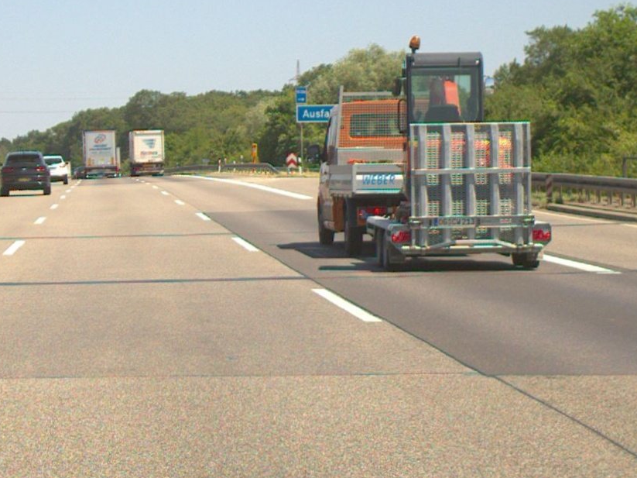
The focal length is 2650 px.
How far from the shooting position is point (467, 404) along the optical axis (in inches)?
635

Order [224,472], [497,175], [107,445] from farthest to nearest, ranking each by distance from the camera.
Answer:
[497,175] → [107,445] → [224,472]

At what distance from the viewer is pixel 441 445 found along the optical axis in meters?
13.9

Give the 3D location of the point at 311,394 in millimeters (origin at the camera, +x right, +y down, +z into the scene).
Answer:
(-46, 969, 16720)

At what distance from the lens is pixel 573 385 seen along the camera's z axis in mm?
17395

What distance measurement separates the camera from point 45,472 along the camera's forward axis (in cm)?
1272

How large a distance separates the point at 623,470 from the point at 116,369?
6.50 metres

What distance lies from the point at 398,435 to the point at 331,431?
391mm

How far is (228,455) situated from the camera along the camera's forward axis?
1333 cm

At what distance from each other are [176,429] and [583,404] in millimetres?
2811

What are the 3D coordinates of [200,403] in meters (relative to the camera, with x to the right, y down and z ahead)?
(-0.71, 0.98, 15.99)

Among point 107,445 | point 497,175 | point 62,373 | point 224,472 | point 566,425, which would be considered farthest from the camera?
point 497,175

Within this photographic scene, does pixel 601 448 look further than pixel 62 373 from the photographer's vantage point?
No

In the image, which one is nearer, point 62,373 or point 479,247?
point 62,373

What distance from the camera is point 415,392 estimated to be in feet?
55.5

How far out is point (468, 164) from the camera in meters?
32.0

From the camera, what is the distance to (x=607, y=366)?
18.9 metres

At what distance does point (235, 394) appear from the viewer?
658 inches

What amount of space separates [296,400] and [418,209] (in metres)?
20.1

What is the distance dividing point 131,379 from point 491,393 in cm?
250

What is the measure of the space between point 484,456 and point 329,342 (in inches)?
305

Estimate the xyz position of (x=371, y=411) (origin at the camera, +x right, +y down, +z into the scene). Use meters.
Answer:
(0.31, 1.01, 15.74)

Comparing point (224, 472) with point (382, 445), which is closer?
point (224, 472)
